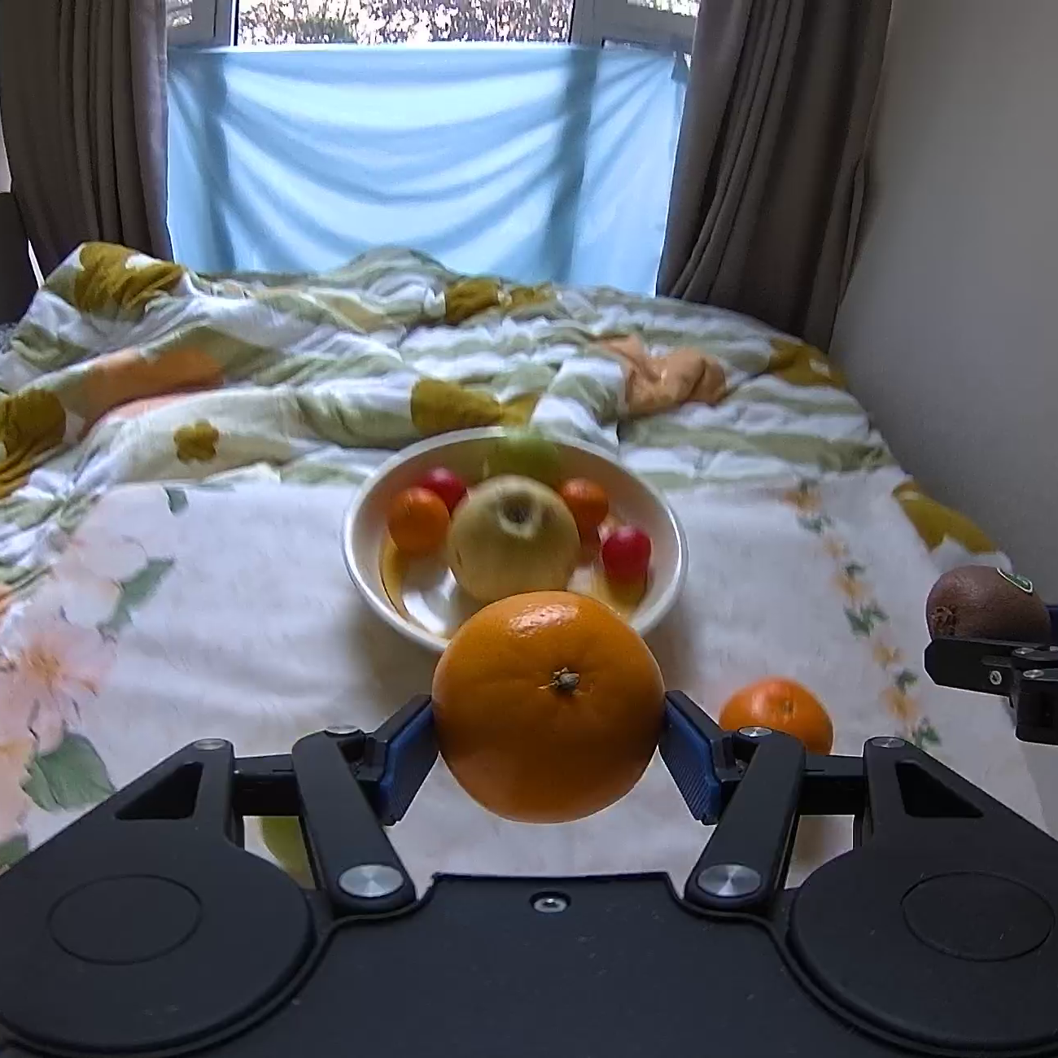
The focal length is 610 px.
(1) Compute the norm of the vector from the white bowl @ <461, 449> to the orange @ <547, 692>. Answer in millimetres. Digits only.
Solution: 304
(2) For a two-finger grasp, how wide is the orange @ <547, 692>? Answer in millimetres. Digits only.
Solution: 49
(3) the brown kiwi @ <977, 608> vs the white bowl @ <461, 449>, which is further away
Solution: white bowl
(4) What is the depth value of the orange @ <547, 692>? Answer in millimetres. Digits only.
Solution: 119
